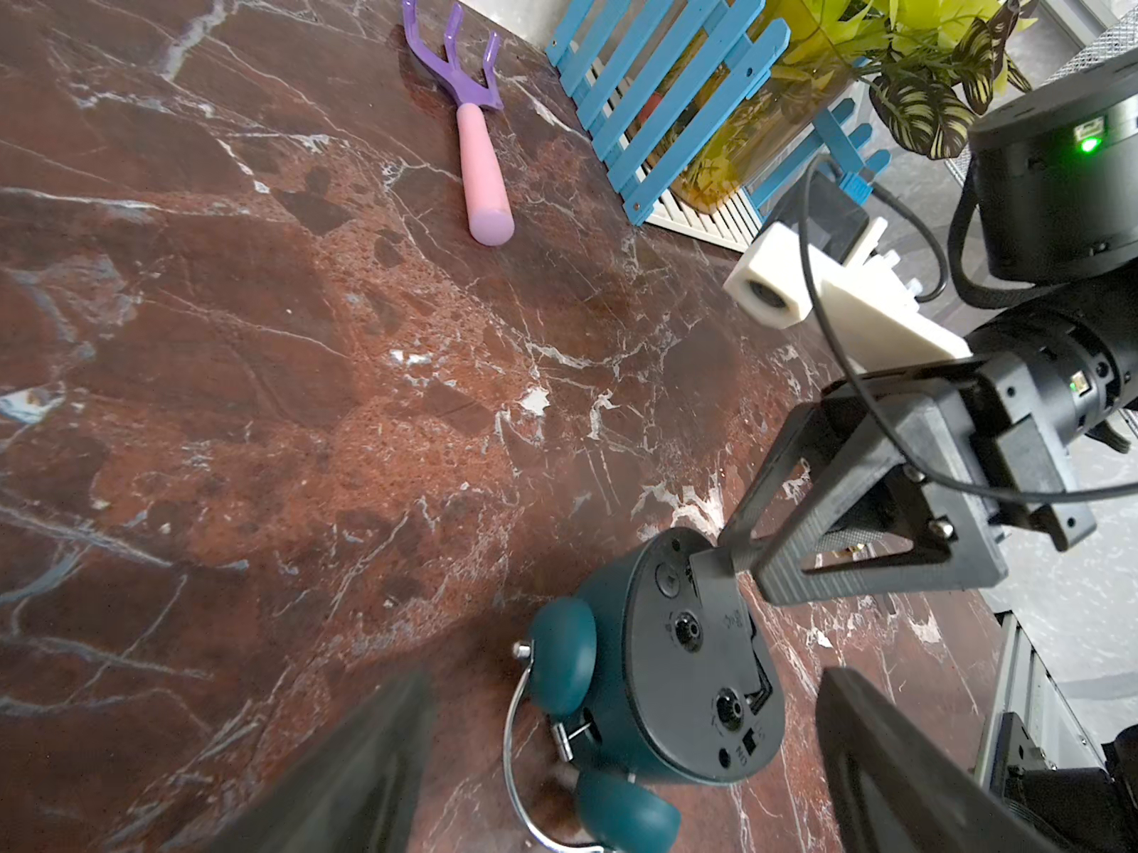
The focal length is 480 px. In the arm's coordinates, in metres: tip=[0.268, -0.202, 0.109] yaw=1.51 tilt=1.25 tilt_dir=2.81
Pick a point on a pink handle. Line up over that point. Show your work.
Pink handle: at (485, 190)
Where the gripper would land: (432, 754)
Gap right in the image ≈ -0.043 m (as if seen from straight overhead; perspective puts the point's pixel right of the landing spot)
Gap up in the image ≈ 0.253 m
Image right, in the arm's axes = (cos(yaw), sin(yaw)) = (cos(1.51), sin(1.51)) = (0.061, 0.998)
Image up, in the arm's axes = (-sin(yaw), cos(yaw)) = (-0.998, 0.061)
Move = gap right * image right + gap up * image up = -0.043 * (0.061, 0.998) + 0.253 * (-0.998, 0.061) = (-0.255, -0.027) m
New position = tip + move = (0.268, -0.202) + (-0.255, -0.027) = (0.013, -0.229) m
Length of the move = sqrt((-0.255)^2 + (-0.027)^2) = 0.256 m
Already lined up (within 0.02 m)? 0.256 >= 0.02, so no
